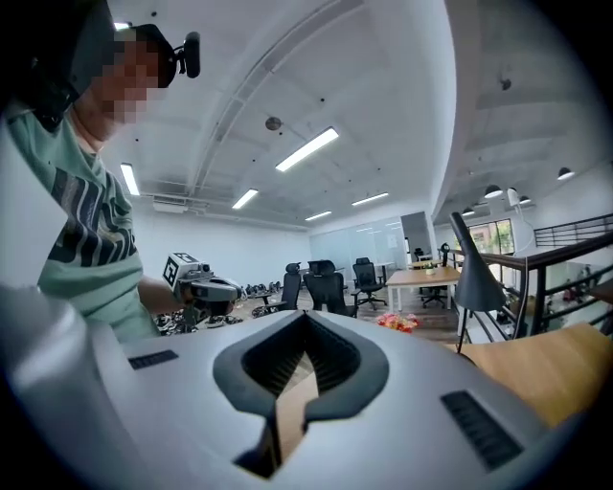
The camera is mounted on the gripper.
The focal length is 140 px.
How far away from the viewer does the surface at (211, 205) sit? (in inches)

158.1in

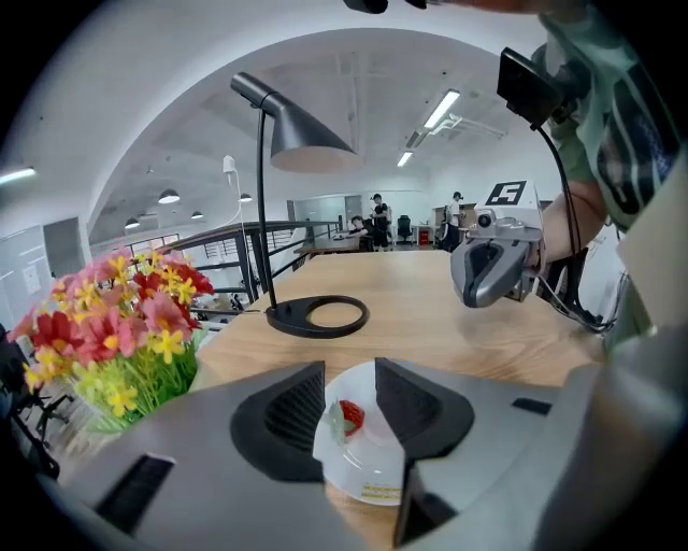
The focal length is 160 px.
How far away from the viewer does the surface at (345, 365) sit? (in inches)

8.2in

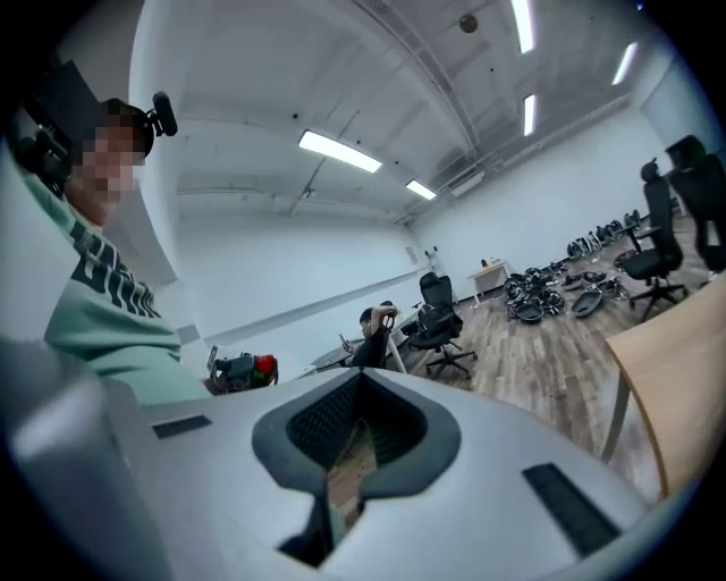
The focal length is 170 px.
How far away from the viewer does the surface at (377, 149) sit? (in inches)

95.3in

